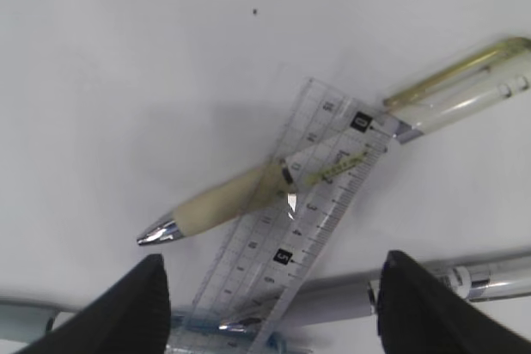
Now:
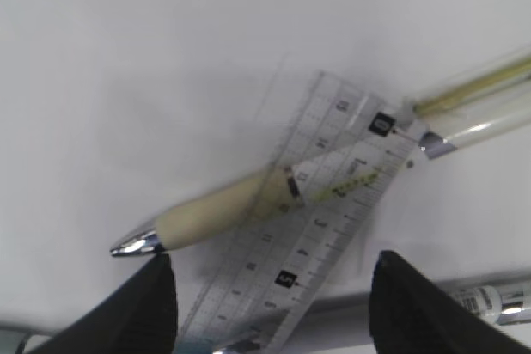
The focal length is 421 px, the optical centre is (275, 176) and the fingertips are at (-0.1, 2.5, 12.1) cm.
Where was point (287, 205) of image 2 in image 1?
[283, 191]
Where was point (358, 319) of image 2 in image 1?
[351, 294]
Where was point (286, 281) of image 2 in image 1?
[283, 258]
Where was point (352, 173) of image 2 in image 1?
[338, 163]
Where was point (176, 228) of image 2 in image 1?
[191, 217]
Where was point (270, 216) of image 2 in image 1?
[269, 200]
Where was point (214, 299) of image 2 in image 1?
[221, 275]
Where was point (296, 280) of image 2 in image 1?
[291, 258]
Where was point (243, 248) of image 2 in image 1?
[246, 229]
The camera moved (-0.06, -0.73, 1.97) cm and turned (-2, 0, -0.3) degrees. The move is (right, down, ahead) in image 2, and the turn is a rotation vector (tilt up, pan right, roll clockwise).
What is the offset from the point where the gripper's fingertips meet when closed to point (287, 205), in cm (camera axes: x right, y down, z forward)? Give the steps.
In image 1: (283, 191)
Lens distortion: small
Without the rotation = (283, 191) rotated by (2, 0, 0.3) degrees = (283, 176)
Shift in y = 176 − 205 = -29 px
Pixels from centre = 176 − 176 = 0 px
Depth = (focal length × move down − pixels from centre × move ahead) / shift = (421 × (-0.73) − 0 × 1.97) / (-29) = (-307.33 − 0) / (-29) = -307.33 / (-29) = 10.6 cm
Right of the camera = (x − centre x) × depth / focal length = (287 − 275) × 10.6 / 421 = 0.3 cm
Down from the camera = (y − centre y) × depth / focal length = (205 − 176) × 10.6 / 421 = 0.7 cm
Offset = (right, down, depth) − fingertips = (0.3, 0.7, 10.6) − (-0.1, 2.5, 12.1) = (0.4, -1.8, -1.5) cm
Between the fingers? no
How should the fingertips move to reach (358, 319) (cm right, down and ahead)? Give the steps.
In image 1: (351, 294)
Lens distortion: small
Without the rotation = (351, 294) rotated by (2, 0, 0.3) degrees = (350, 279)
Shift in y = 279 − 319 = -40 px
Pixels from centre = 279 − 176 = 103 px
Depth = (focal length × move down − pixels from centre × move ahead) / shift = (421 × (-0.73) − 103 × 1.97) / (-40) = (-307.33 − 202.91) / (-40) = -510.24 / (-40) = 12.8 cm
Right of the camera = (x − centre x) × depth / focal length = (358 − 275) × 12.8 / 421 = 2.5 cm
Down from the camera = (y − centre y) × depth / focal length = (319 − 176) × 12.8 / 421 = 4.3 cm
Offset = (right, down, depth) − fingertips = (2.5, 4.3, 12.8) − (-0.1, 2.5, 12.1) = (2.6, 1.8, 0.7) cm
Between the fingers? no
